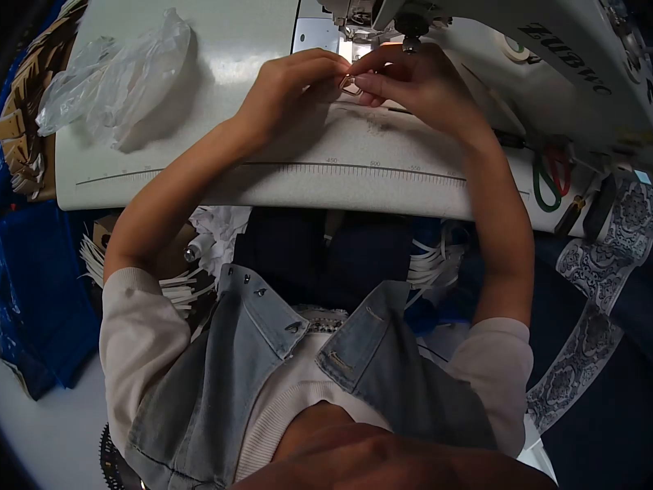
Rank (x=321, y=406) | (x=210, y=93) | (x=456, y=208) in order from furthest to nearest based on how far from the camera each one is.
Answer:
(x=456, y=208) > (x=210, y=93) > (x=321, y=406)

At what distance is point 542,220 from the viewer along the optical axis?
0.947 ft

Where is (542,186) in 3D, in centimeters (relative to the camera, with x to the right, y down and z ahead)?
(32.3, -8.9, 26.5)

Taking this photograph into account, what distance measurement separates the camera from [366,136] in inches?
10.36

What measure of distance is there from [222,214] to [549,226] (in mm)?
1040

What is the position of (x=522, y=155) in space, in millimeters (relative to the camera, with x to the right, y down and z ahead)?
(276, -128, 258)

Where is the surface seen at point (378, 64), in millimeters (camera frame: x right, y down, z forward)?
(47, -171, 188)

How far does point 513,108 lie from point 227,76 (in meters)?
0.370

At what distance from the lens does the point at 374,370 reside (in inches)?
8.75

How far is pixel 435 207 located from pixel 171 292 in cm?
83.1

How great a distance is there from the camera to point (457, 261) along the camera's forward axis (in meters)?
0.971

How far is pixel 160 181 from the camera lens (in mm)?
215

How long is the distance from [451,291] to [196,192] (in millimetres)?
1033

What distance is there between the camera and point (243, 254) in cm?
45.2

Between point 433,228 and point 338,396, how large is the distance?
64.7 centimetres

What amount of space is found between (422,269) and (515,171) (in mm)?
608

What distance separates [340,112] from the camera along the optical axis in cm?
25.2

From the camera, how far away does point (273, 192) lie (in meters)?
0.287

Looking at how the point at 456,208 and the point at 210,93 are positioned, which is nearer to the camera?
the point at 210,93

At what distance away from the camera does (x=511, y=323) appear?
20.9 centimetres

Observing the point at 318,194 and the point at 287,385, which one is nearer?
the point at 287,385

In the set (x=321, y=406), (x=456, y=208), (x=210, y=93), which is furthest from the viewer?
(x=456, y=208)
